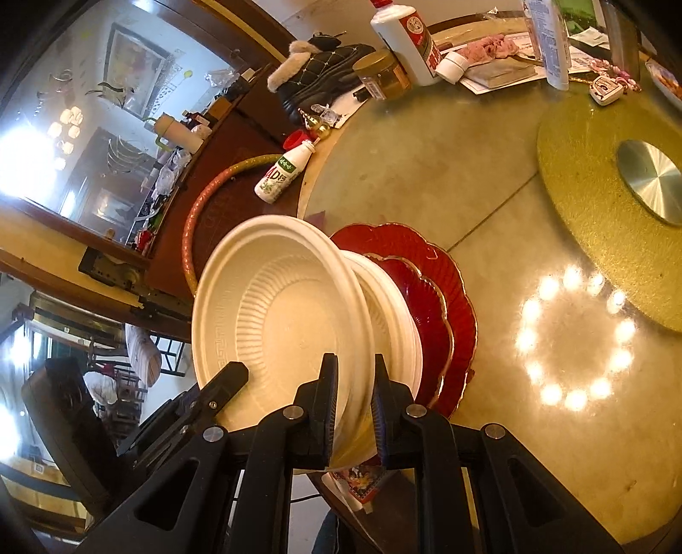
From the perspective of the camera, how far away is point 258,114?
1.033 meters

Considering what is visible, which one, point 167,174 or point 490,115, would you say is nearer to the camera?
point 490,115

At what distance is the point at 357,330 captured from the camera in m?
0.101

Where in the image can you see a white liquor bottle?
[405, 38]

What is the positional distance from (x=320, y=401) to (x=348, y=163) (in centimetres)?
37.2

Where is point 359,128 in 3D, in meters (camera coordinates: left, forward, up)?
(-0.019, 0.387, 0.285)

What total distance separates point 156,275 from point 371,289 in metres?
1.085

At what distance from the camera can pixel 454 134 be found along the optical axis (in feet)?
0.953

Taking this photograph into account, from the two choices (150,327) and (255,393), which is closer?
(255,393)

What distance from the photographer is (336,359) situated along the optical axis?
0.116 m

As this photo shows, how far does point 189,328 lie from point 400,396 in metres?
1.251

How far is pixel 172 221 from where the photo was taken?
34.69 inches

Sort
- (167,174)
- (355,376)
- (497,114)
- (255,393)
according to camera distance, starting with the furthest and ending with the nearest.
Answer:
(167,174) > (497,114) > (255,393) > (355,376)

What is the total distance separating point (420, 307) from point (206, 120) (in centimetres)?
129.6

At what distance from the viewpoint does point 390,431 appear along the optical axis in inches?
2.89

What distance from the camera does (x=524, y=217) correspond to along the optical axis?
217 mm

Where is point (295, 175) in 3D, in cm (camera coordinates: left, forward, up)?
(10.0, 45.2, 22.2)

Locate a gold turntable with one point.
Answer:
(605, 204)

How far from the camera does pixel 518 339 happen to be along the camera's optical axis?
0.195 meters
